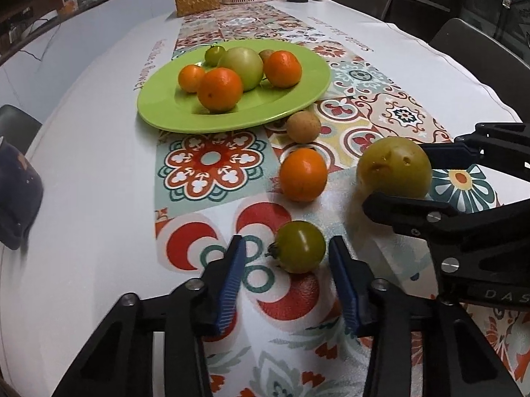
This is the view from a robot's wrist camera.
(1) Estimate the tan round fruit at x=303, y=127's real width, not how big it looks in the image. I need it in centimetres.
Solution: 3 cm
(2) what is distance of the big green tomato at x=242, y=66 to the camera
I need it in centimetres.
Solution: 20 cm
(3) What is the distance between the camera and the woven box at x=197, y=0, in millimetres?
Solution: 568 mm
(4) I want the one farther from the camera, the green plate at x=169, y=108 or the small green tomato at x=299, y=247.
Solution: The green plate
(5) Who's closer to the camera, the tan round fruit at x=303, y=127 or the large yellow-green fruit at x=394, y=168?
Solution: The large yellow-green fruit
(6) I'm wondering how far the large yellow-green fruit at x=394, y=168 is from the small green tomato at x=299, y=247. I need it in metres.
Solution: 0.06 m
